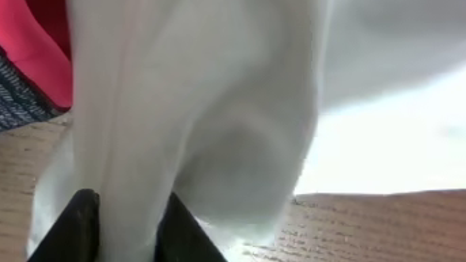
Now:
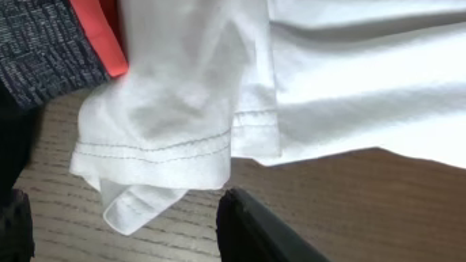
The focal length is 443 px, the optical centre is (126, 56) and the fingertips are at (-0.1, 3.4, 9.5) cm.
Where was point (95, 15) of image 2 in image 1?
[19, 26]
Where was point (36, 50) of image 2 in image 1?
out of view
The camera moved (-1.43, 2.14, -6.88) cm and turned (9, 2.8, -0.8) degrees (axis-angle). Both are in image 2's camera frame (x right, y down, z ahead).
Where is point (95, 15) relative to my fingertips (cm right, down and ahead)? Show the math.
Same point in image 1: (19, 26)
Lens distortion: small
Without the rotation = (19, 26) rotated by (-9, -2.8, 0.8) degrees = (-4, 94)
Shift in x = -4 - 95 = -99 px
Pixels from centre = -4 - 126 = -130 px
Depth = (focal length × move right - pixels from centre × move ahead) / shift = (443 × (-1.43) - (-130) × (-6.88)) / (-99) = (-633.49 - 894.4) / (-99) = -1527.89 / (-99) = 15.4 cm
Right of the camera = (x - centre x) × depth / focal length = (95 - 126) × 15.4 / 443 = -1.1 cm
Down from the camera = (y - centre y) × depth / focal length = (15 - 56) × 15.4 / 443 = -1.4 cm
Offset = (right, down, depth) - fingertips = (-1.1, -1.4, 15.4) - (-0.1, 3.4, 9.5) = (-1.0, -4.8, 5.9) cm
Between the fingers? no
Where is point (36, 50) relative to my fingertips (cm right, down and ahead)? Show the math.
Same point in image 1: out of view, so can't triangulate
Estimated depth ≈ 15.6 cm
Right of the camera = (x - centre x) × depth / focal length = (36 - 126) × 15.6 / 443 = -3.2 cm
Down from the camera = (y - centre y) × depth / focal length = (50 - 56) × 15.6 / 443 = -0.2 cm
Offset = (right, down, depth) - fingertips = (-3.2, -0.2, 15.6) - (-0.1, 3.4, 9.5) = (-3.1, -3.6, 6.1) cm
Between the fingers? no
